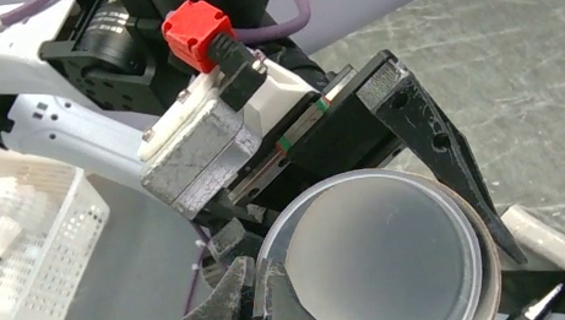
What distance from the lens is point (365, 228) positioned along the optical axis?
15.1cm

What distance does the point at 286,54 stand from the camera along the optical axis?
0.904 feet

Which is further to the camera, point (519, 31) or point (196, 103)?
point (519, 31)

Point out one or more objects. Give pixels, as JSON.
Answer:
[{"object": "clear round lid", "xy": [379, 259]}, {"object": "mesh basket", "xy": [53, 282]}]

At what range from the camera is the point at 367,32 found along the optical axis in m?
0.76

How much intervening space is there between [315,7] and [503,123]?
1.012ft

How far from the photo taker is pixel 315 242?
15.2 cm

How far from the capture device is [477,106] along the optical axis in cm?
61.5

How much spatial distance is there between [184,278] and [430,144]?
1.692 feet

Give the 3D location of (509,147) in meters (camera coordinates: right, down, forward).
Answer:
(0.242, -0.012, 0.569)

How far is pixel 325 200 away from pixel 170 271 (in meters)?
0.59

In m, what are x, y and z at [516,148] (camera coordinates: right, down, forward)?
(0.248, -0.011, 0.565)

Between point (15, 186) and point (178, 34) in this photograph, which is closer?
point (178, 34)

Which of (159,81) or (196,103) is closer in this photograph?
(196,103)

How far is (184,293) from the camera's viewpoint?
671mm

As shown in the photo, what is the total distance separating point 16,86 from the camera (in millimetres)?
388

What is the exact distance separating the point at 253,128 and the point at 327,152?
0.199ft

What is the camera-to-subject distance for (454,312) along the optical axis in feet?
0.46
